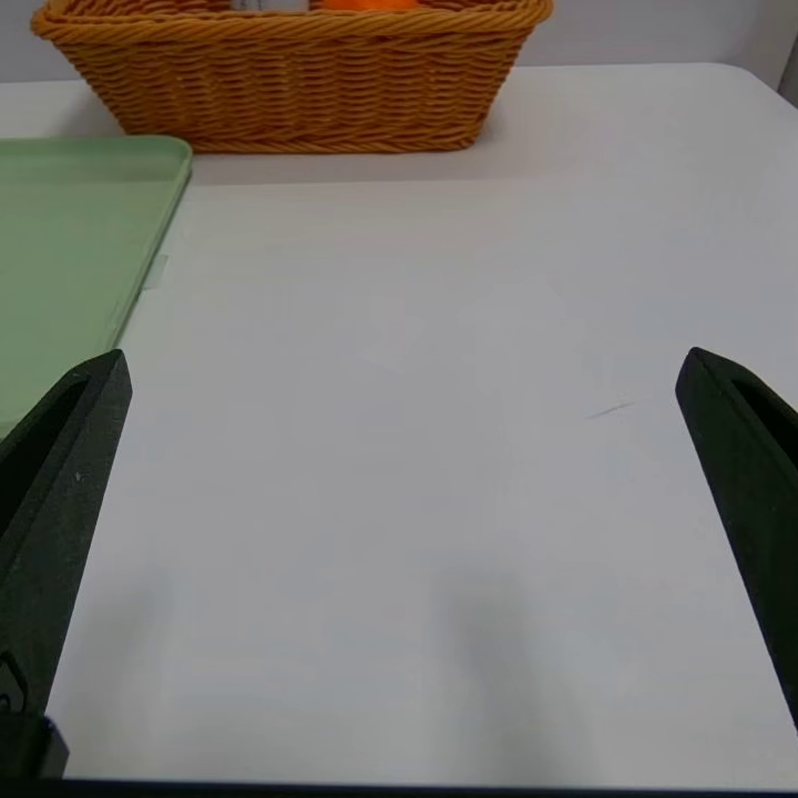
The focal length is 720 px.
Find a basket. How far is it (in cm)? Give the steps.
Location: (276, 81)
Endpoints: (82, 76), (505, 76)
Apparent size = 505 − 82 = 423 px
Real size ≈ 24.5 cm
Distance = focal length × real size / apparent size = 720 × 24.5 / 423 = 41.7 cm
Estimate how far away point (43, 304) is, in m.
0.332
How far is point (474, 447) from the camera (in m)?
0.258
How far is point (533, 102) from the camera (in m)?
0.505
